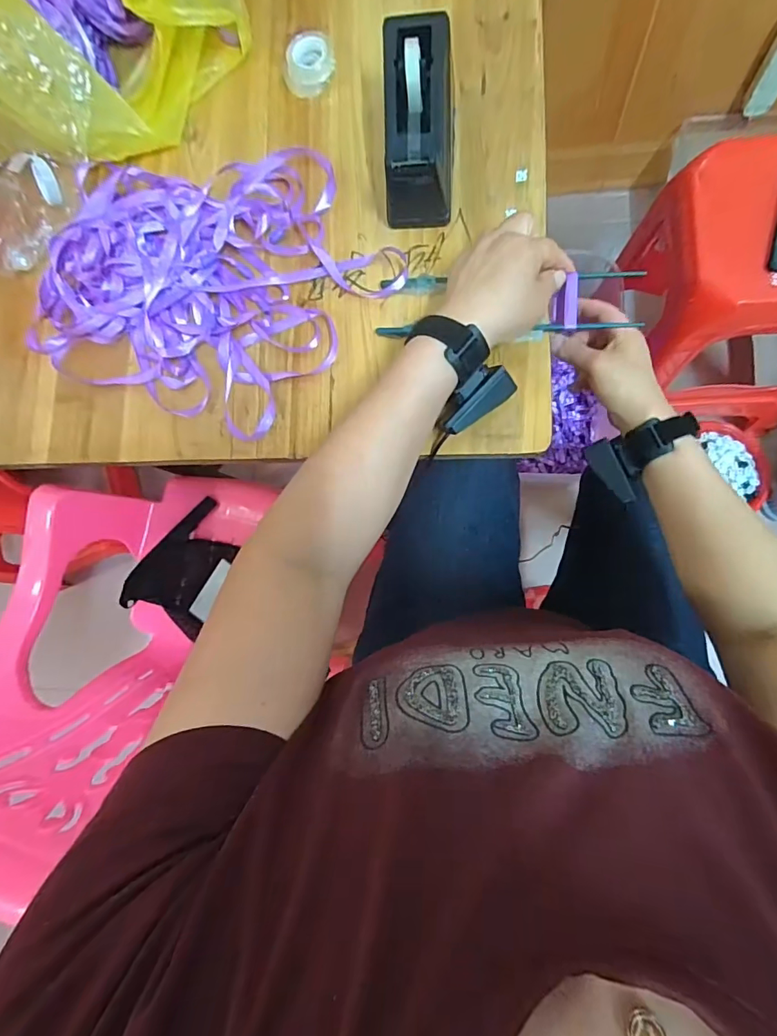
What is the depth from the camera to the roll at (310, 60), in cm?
46.6
